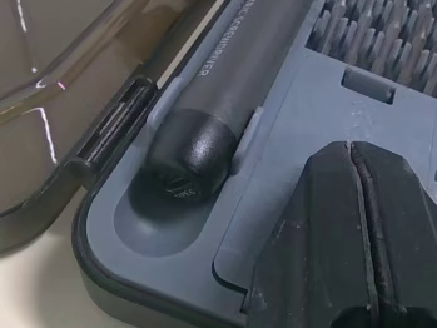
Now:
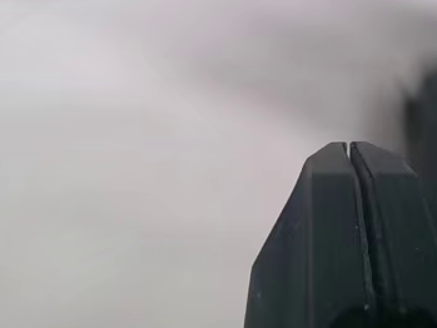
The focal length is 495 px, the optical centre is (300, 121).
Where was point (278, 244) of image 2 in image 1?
on the gripper
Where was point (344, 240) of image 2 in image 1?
on the gripper
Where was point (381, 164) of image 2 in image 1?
on the gripper
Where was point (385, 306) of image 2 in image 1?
on the gripper
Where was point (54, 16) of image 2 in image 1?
out of view
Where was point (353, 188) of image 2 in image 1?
on the gripper
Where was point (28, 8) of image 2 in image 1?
out of view
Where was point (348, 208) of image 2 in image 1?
on the gripper
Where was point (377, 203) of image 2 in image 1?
on the gripper
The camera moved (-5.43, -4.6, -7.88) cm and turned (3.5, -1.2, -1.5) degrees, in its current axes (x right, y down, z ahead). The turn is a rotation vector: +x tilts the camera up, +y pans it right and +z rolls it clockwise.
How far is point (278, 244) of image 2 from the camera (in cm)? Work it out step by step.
Same point in image 1: it moves with the camera, so can't triangulate
Estimated depth ≈ 7.0 cm
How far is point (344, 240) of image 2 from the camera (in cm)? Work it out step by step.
Same point in image 1: it moves with the camera, so can't triangulate
Estimated depth ≈ 6.4 cm
